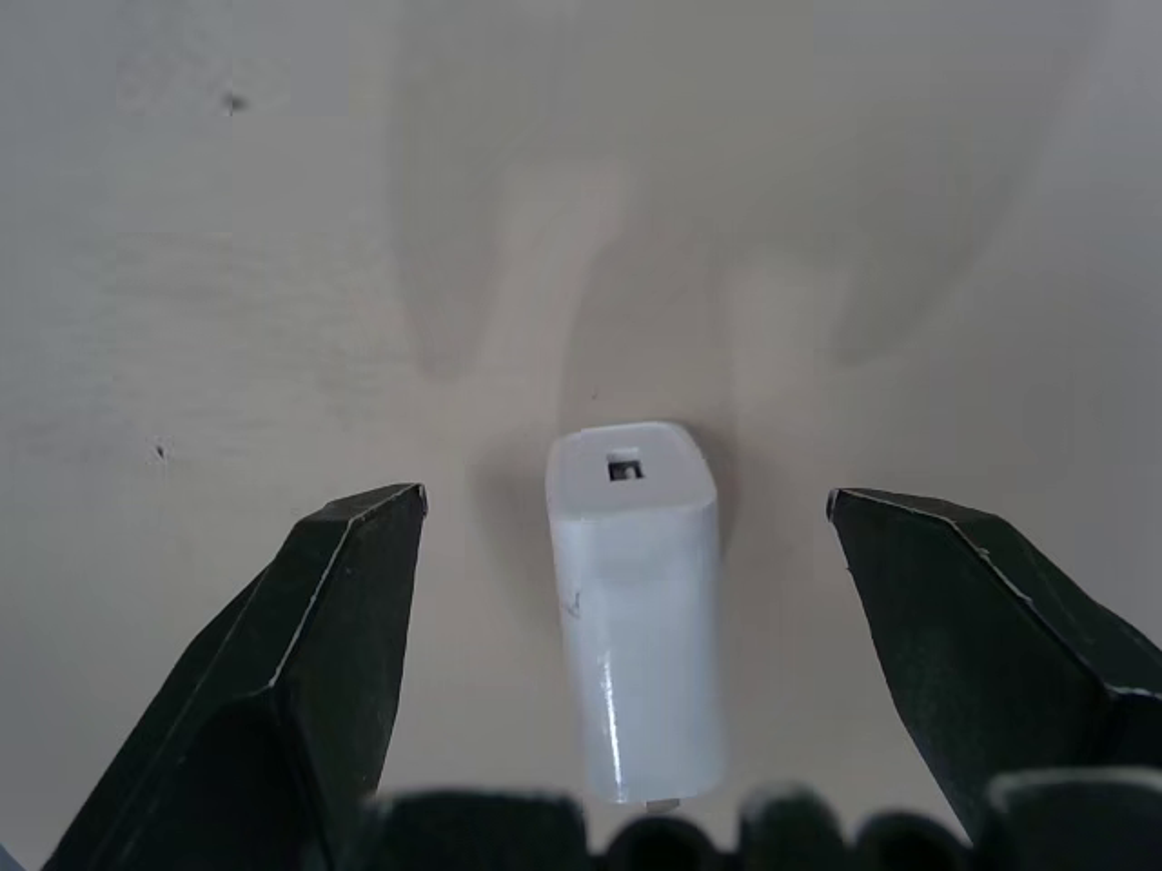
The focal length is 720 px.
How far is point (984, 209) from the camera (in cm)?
10.8
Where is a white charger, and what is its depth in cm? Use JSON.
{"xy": [636, 616], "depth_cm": 9.9}
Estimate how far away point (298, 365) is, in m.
0.116
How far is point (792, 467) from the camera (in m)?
0.122
